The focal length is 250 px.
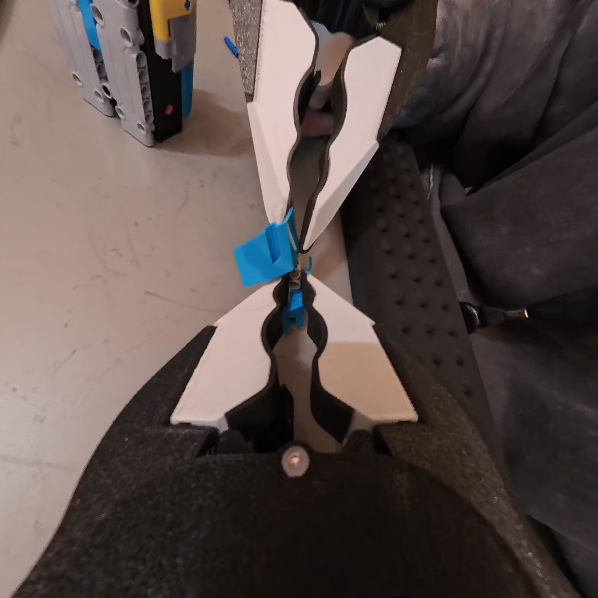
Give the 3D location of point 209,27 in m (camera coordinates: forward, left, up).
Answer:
(0.254, 0.091, 0.276)

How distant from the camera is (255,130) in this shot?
117mm

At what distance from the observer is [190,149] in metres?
0.19

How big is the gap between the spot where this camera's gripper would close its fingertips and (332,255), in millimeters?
63

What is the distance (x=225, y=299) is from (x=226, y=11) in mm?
338

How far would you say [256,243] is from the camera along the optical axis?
0.11 m

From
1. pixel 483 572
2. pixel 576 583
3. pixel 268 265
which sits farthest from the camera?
pixel 576 583

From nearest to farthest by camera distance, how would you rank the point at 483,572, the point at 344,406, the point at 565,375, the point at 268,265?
the point at 483,572, the point at 344,406, the point at 268,265, the point at 565,375

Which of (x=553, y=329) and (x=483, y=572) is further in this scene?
(x=553, y=329)

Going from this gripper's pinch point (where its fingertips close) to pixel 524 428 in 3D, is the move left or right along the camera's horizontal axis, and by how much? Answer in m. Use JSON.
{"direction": "right", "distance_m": 0.184}

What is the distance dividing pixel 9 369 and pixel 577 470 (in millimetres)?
328

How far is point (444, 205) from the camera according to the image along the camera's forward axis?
30.6 centimetres

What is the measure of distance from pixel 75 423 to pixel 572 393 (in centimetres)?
34.3

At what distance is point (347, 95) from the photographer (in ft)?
0.38

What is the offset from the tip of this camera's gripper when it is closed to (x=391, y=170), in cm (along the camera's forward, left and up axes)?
(9.4, -9.1, 11.2)

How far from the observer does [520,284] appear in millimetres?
234

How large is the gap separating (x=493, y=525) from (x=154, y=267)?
17.2 centimetres

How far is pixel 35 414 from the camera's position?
10.9 centimetres

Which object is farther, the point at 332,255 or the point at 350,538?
the point at 332,255

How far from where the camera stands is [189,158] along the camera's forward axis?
0.19 metres

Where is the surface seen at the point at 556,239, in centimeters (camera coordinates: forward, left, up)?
(21.2, -21.8, 5.0)

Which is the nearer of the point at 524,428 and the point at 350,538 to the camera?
the point at 350,538

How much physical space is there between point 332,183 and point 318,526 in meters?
0.12

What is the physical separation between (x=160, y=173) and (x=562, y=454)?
0.34 metres

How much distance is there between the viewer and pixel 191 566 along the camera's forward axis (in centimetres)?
3.9

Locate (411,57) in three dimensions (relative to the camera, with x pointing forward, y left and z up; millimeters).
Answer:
(117, -53, 113)

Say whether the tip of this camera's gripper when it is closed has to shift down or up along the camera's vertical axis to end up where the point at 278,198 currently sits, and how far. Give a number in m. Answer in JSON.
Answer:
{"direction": "up", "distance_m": 0.035}
